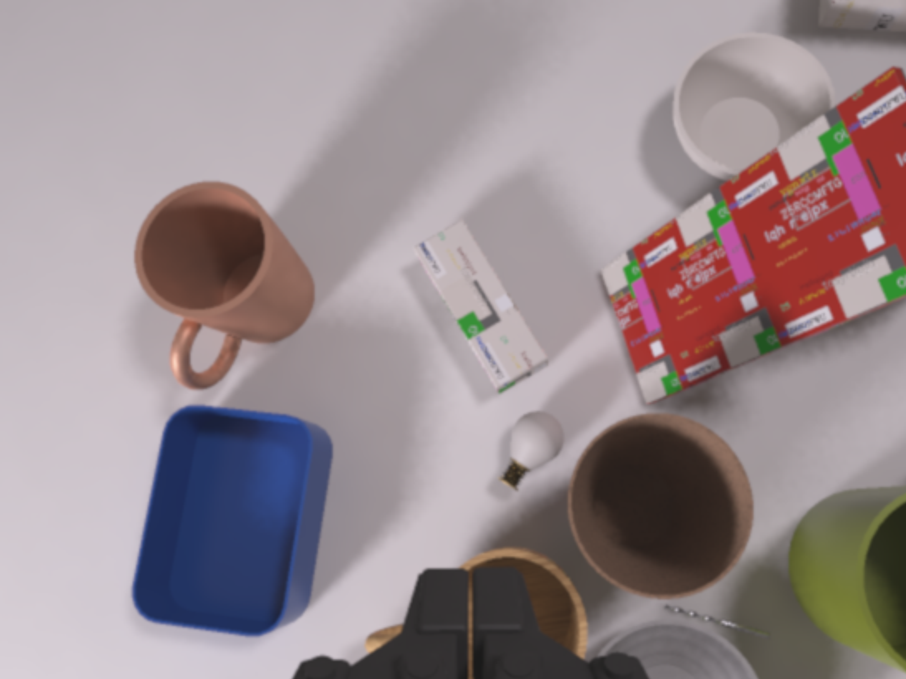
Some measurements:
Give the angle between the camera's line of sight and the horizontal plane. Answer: 75 deg.
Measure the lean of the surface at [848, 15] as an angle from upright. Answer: 0 deg.
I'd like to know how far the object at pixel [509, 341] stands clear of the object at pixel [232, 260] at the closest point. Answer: 6.6 centimeters.
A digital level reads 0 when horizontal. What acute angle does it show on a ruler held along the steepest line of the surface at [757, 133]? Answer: 0 deg.
